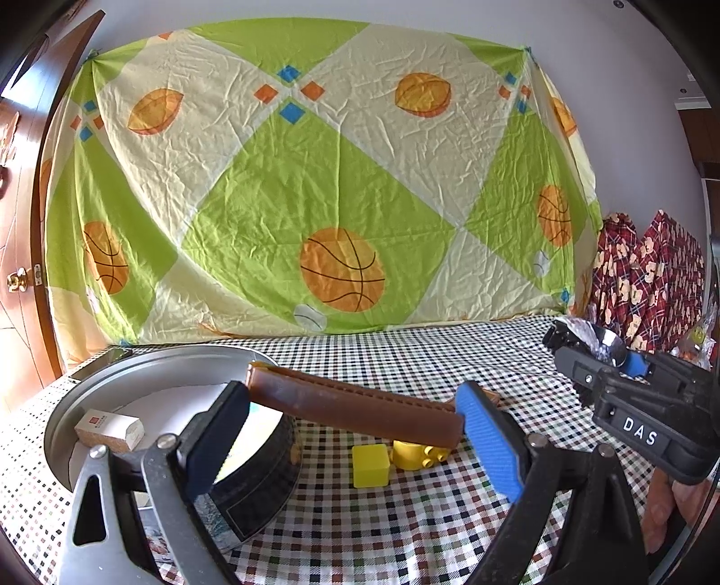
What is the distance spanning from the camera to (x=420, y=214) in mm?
490

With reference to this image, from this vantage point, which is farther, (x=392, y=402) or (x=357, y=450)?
(x=357, y=450)

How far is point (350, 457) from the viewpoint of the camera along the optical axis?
0.738ft

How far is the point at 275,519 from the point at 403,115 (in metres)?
0.62

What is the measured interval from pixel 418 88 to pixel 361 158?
0.22 metres

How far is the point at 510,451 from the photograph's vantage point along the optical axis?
0.213ft

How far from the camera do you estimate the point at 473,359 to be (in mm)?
411

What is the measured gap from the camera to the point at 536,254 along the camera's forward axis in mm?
547

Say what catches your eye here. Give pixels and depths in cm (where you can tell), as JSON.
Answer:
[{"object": "wooden door", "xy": [17, 224]}, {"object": "long brown leather case", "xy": [314, 394], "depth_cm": 11.0}, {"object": "round metal tin", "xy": [134, 373], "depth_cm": 26.9}, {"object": "small white box", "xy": [110, 427]}, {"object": "yellow cube", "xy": [369, 465], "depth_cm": 18.7}, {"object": "yellow studded brick", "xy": [418, 455], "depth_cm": 19.9}]

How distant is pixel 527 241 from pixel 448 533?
614 millimetres

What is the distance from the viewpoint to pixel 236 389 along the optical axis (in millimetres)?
99

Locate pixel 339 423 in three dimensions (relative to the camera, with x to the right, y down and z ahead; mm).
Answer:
(-5, 48, 106)

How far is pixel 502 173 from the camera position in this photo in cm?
49.3

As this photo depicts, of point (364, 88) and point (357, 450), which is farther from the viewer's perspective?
point (364, 88)

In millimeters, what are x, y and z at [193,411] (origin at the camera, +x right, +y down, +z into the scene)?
(-187, 123, 269)

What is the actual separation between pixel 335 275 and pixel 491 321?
0.36 meters

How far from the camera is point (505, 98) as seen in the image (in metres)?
0.45

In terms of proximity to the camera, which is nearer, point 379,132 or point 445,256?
point 379,132
